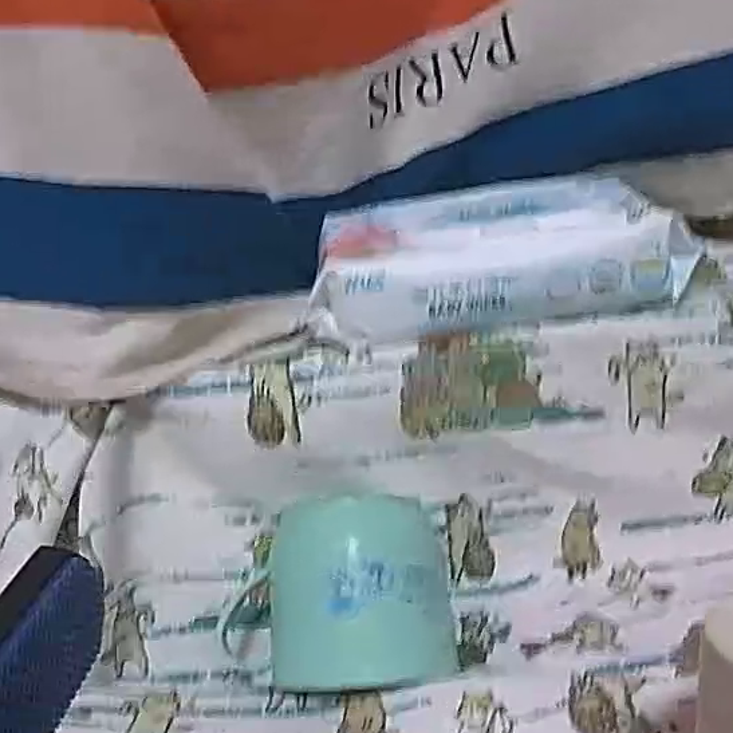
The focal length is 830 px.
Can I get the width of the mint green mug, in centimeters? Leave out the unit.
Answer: 8
